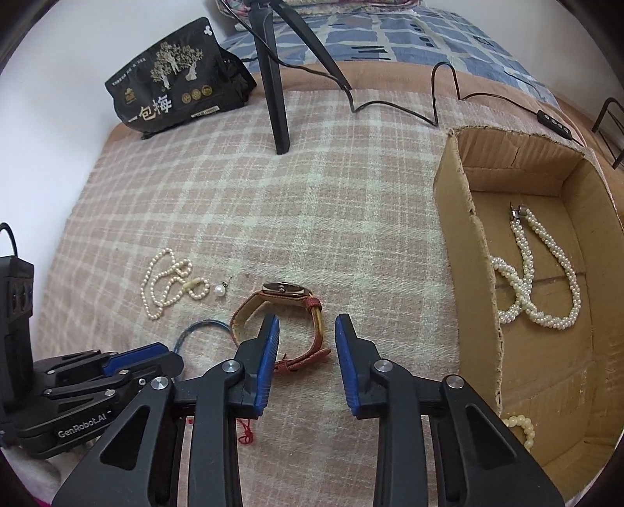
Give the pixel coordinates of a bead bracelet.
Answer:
[520,422]

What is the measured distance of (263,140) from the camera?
0.752 feet

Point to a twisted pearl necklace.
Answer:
[538,280]

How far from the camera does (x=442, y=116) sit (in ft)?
0.637

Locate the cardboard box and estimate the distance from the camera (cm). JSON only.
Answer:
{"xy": [464, 233], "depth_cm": 10.3}

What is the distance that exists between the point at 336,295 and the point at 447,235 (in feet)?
0.276

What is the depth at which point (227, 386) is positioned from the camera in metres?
0.066

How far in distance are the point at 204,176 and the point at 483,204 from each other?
0.863ft

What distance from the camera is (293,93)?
0.251 meters

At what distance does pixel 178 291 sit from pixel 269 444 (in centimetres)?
14.1

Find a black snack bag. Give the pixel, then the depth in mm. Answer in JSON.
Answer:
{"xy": [176, 82], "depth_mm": 226}

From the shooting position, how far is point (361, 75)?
0.246 meters

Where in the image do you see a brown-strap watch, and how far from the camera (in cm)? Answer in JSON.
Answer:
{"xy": [290, 323], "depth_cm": 15.4}

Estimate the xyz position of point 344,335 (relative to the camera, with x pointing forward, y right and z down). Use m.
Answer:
(0.101, 0.016, 0.034)

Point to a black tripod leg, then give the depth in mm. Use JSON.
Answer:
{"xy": [276, 97], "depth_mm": 187}

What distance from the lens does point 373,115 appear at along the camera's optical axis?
0.687 feet

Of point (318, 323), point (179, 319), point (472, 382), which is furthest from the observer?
point (179, 319)

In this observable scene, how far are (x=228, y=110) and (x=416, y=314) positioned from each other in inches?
12.86

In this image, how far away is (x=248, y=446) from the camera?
0.411 ft

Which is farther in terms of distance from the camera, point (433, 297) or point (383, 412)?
point (433, 297)

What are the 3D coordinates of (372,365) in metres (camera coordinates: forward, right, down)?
(0.079, 0.024, 0.038)

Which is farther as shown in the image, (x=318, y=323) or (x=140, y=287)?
(x=140, y=287)

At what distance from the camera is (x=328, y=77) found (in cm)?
22.7
